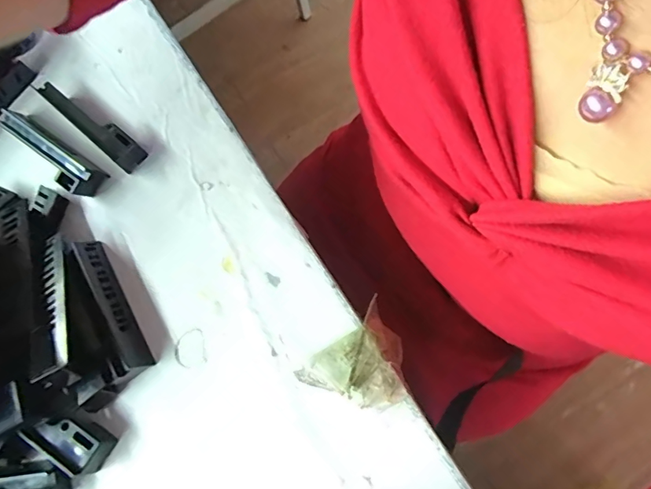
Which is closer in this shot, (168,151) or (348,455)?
(348,455)

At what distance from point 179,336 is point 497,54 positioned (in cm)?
23.9

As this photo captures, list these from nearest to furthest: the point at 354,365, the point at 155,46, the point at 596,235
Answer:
1. the point at 596,235
2. the point at 354,365
3. the point at 155,46

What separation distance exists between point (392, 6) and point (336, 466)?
245mm

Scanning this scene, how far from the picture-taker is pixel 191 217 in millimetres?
322

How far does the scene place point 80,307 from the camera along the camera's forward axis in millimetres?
284

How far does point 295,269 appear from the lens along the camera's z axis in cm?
29.6

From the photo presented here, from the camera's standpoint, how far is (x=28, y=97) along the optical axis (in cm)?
37.9

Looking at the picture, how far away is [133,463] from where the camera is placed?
0.912 feet

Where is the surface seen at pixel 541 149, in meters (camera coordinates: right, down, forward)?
(0.098, -0.043, 0.205)

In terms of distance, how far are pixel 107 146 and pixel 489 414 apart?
0.424 metres

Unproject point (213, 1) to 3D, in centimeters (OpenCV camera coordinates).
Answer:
(-25.4, -55.6, 106.6)

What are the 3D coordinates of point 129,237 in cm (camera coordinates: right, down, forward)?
(-13.4, -0.5, 32.1)

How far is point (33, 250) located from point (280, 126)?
0.977 meters

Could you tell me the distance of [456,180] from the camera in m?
0.241

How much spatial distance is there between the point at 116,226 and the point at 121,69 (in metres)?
0.135

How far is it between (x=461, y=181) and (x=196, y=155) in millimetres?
194

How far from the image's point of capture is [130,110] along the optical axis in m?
0.356

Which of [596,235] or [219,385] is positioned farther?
[219,385]

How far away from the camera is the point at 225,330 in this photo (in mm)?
291

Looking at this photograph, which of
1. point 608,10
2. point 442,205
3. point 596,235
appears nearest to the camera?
point 608,10

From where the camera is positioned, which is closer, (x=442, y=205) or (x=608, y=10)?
(x=608, y=10)

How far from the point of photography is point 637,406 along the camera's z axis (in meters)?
0.867
